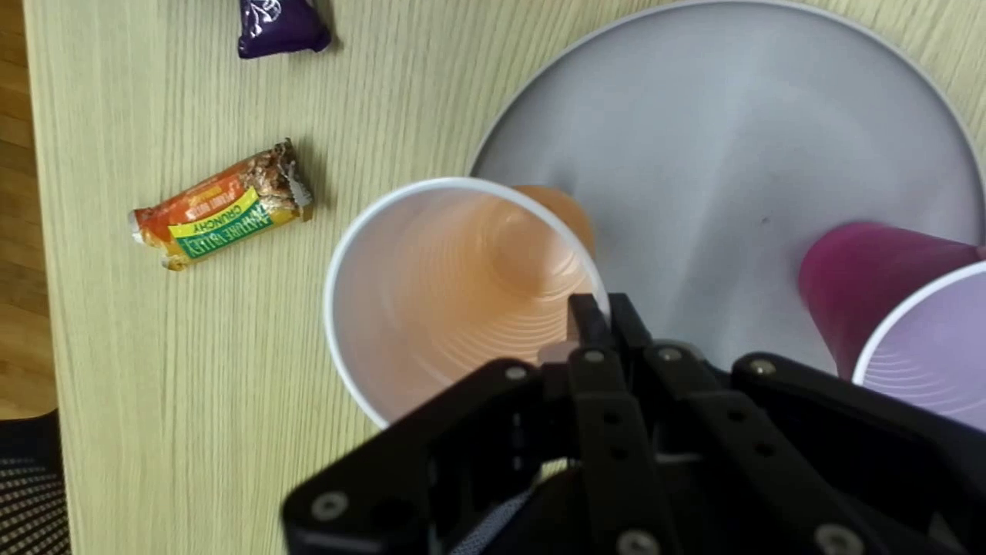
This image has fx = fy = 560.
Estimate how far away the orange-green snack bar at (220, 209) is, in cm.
32.9
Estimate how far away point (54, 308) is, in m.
0.42
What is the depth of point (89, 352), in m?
0.42
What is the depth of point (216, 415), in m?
0.41
